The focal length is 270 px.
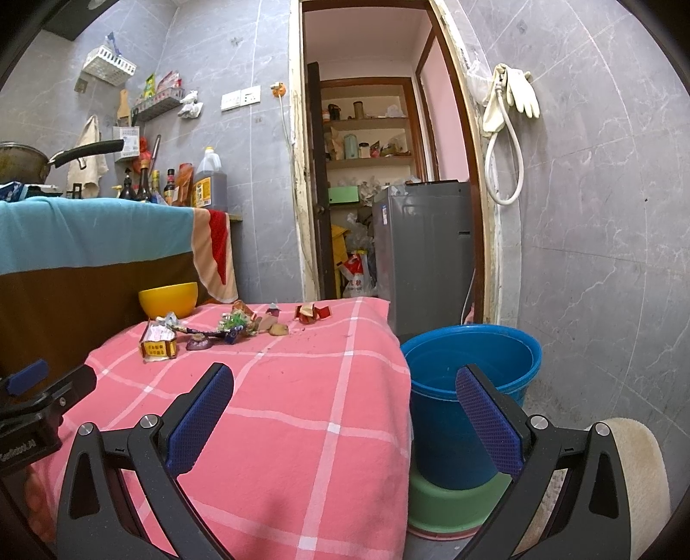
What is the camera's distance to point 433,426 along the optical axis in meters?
0.361

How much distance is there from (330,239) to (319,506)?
5.543ft

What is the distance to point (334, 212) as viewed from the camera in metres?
1.948

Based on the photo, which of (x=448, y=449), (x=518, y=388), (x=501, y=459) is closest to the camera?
(x=501, y=459)

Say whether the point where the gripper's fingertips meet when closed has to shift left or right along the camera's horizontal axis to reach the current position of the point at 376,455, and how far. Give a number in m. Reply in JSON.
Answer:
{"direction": "right", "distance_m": 0.025}

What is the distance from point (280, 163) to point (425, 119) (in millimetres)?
1574

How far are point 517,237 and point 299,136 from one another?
90.6 cm

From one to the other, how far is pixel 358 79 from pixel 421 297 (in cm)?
198.0

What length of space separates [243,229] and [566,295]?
3.695 ft

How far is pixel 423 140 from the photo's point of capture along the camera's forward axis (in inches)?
74.11

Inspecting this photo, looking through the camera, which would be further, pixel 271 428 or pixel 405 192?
pixel 405 192

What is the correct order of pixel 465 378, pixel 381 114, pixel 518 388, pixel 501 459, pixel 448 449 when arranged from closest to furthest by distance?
pixel 501 459 → pixel 465 378 → pixel 518 388 → pixel 448 449 → pixel 381 114

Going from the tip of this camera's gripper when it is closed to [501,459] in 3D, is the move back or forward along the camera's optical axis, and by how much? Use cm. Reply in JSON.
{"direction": "back", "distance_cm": 6.8}

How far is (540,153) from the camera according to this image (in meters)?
0.619

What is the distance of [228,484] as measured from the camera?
12.5cm

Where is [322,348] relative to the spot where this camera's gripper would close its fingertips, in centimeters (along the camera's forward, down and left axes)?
(17.5, 3.5, 2.4)

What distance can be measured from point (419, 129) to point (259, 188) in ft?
5.518

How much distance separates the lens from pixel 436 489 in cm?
39.0

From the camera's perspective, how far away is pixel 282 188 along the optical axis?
0.881 metres

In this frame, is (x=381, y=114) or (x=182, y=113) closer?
(x=182, y=113)

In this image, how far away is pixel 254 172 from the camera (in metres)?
0.867

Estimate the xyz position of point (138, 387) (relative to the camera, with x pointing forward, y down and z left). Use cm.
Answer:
(21.9, 11.3, 23.2)

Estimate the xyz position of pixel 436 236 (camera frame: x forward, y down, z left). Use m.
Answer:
(1.253, -0.256, -0.468)

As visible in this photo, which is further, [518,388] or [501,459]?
[518,388]

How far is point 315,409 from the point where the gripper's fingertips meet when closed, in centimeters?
10.6

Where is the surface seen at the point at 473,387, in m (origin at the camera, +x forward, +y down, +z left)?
(0.090, 0.039, -0.051)

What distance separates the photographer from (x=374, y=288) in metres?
1.869
